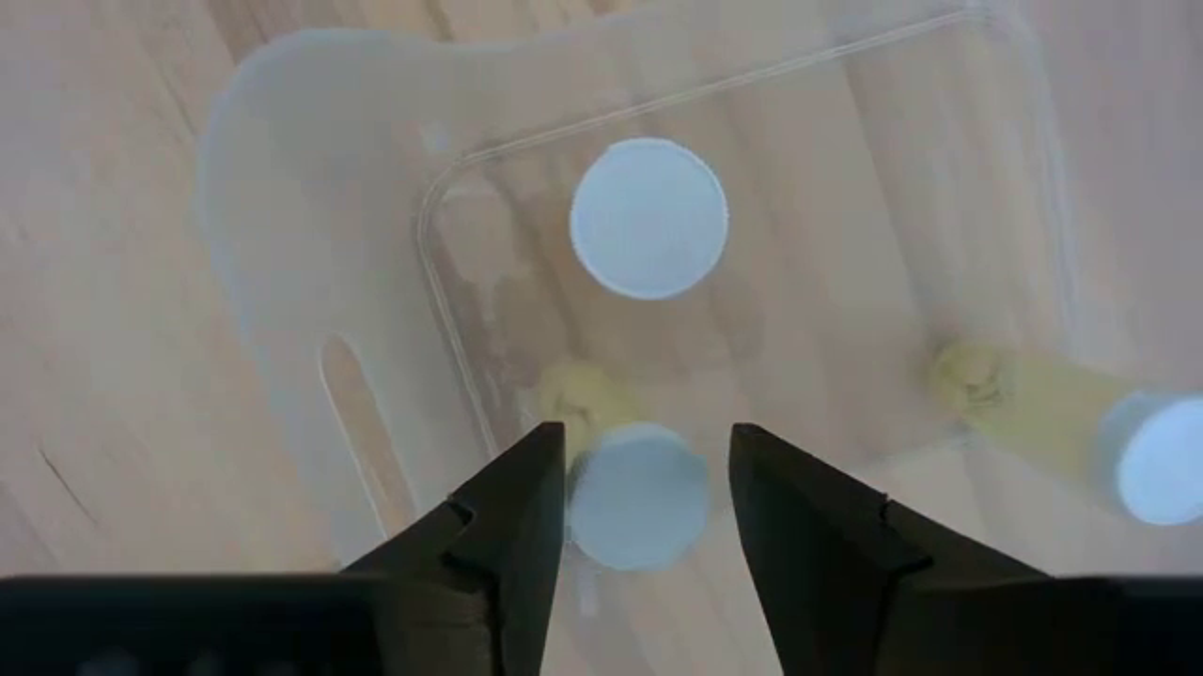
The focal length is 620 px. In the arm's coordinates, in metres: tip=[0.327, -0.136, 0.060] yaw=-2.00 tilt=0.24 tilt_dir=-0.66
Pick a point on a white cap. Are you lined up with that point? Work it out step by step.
White cap: pixel (649, 199)
Where the gripper would land: (659, 446)
Gap right in the image ≈ -0.002 m
Gap up in the image ≈ 0.043 m
Image right, in the arm's axes = (cos(yaw), sin(yaw)) = (cos(-2.00), sin(-2.00)) = (-0.416, -0.909)
Image up, in the arm's axes = (-sin(yaw), cos(yaw)) = (0.909, -0.416)
Move = gap right × image right + gap up × image up = -0.002 × (-0.416, -0.909) + 0.043 × (0.909, -0.416) = (0.040, -0.016) m
New position = tip + move = (0.327, -0.136) + (0.040, -0.016) = (0.367, -0.152) m
Length of the move = √(0.040² + (-0.016)²) = 0.043 m
Lined up (within 0.02 m)? 0.043 ≥ 0.02, so no
